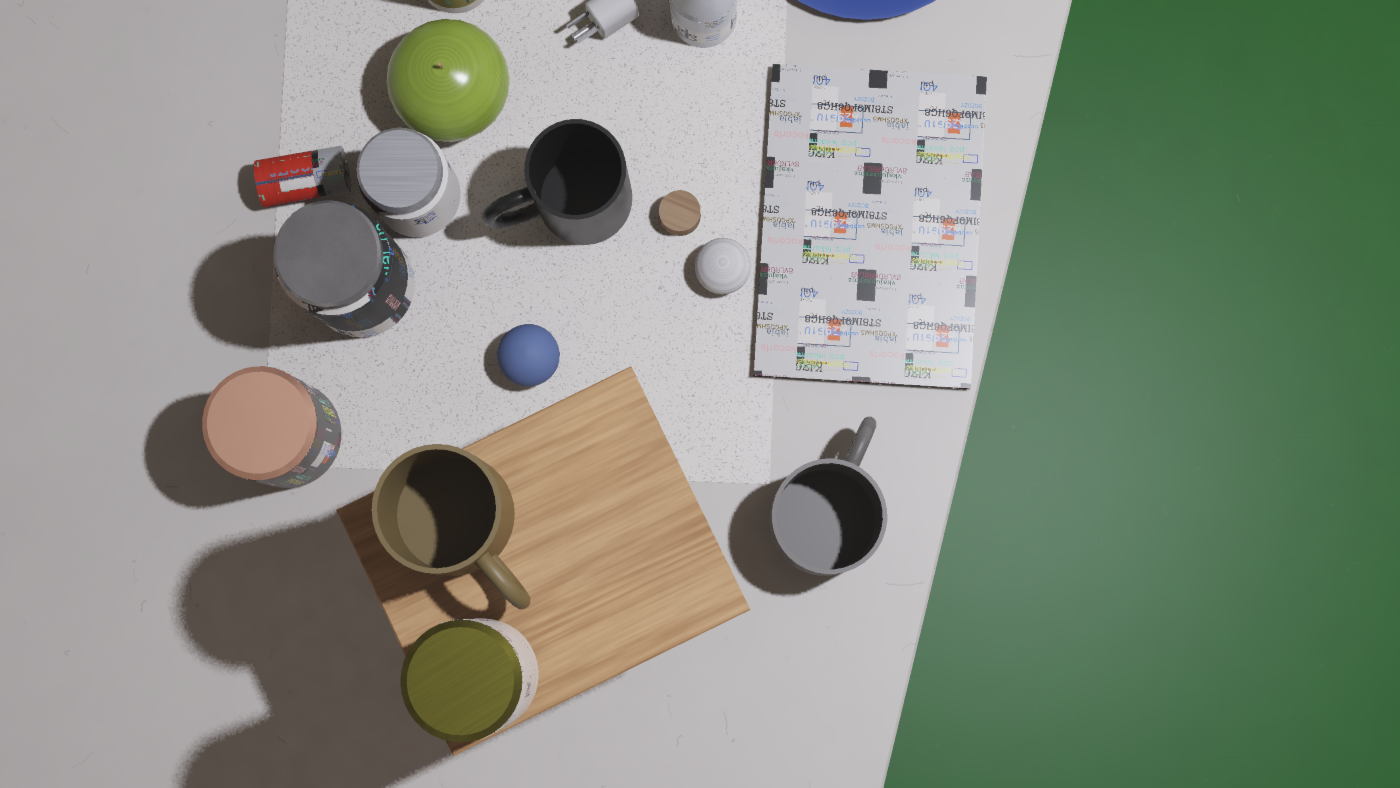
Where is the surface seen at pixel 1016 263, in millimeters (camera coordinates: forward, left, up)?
(2423, -326, 135)

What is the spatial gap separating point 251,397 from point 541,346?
0.653 ft

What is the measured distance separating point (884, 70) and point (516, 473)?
1.412 ft

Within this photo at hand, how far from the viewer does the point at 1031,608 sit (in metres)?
2.390

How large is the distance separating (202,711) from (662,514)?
1.344 feet

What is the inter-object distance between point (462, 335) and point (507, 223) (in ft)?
0.289

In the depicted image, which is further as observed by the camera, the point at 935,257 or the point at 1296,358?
the point at 1296,358

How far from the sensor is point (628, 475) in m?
1.398

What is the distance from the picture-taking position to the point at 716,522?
5.305ft

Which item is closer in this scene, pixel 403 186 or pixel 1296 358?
pixel 403 186

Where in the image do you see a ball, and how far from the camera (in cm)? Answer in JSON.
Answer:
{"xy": [528, 355], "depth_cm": 158.5}

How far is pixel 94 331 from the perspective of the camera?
1.633 metres

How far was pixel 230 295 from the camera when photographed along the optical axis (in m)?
1.634

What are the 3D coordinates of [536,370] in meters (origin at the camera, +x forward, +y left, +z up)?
(1.589, 0.111, 0.016)

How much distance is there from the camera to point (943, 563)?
2.395 m

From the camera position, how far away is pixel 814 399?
1624mm

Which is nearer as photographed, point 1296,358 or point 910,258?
point 910,258

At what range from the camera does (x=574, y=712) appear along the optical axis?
1.606m
